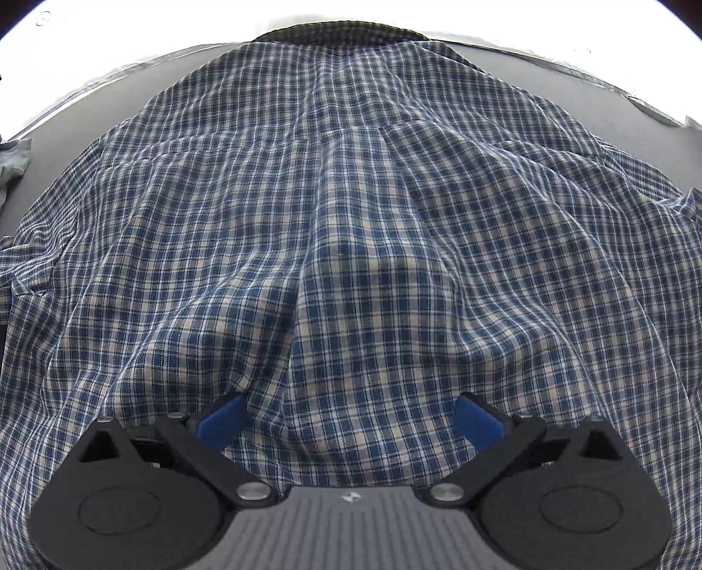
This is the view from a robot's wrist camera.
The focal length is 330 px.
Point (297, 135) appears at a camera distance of 189 mm.
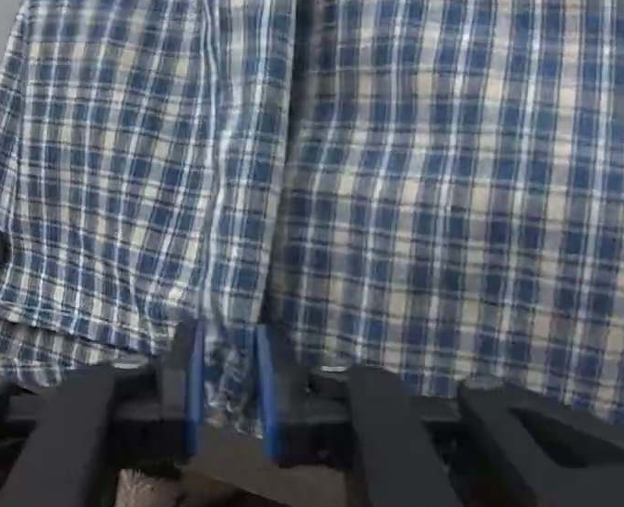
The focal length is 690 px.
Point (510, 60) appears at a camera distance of 169 mm.
